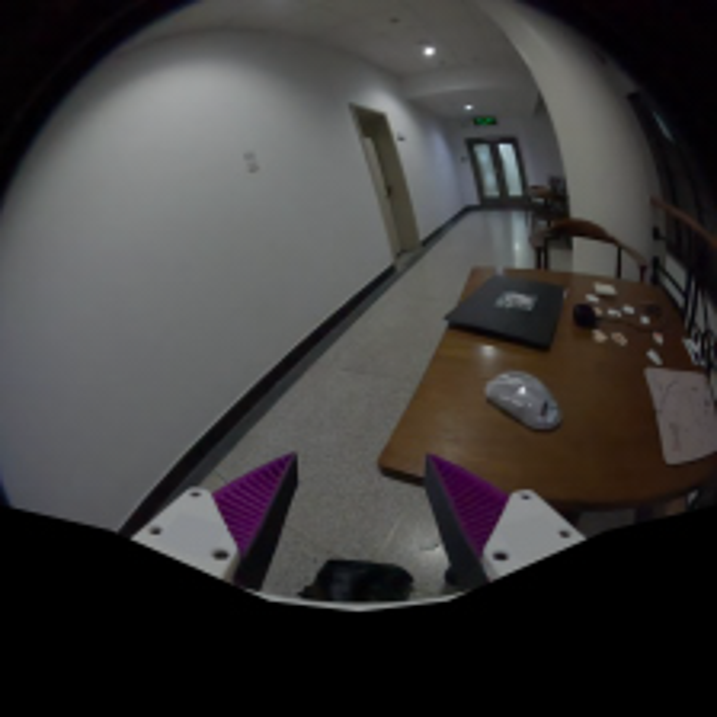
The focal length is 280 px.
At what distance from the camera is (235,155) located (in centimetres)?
131.2

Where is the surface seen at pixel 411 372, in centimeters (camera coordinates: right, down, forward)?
(32.8, 9.6, 174.3)

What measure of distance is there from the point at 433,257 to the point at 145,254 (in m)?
3.332

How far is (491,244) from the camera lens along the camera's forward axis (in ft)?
11.633

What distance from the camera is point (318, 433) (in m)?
1.510

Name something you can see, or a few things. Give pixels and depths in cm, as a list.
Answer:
- dark mouse mat (507, 308): 54.8 cm
- corridor floor (321, 401): 172.3 cm

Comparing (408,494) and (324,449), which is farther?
(324,449)

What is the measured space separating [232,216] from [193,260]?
38.8 centimetres

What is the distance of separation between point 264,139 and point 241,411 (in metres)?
1.931

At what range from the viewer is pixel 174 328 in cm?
128.5

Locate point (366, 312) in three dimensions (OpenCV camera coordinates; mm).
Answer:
(70, -426, 2603)

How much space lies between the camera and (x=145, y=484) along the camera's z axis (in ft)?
3.709

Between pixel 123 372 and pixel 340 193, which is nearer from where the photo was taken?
pixel 123 372

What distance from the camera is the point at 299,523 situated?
1068 mm

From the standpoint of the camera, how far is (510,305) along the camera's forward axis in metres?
0.558

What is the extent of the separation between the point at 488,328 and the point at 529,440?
262mm

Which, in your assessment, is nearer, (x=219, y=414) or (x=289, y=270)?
(x=219, y=414)

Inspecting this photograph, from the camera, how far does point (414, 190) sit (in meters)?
3.563
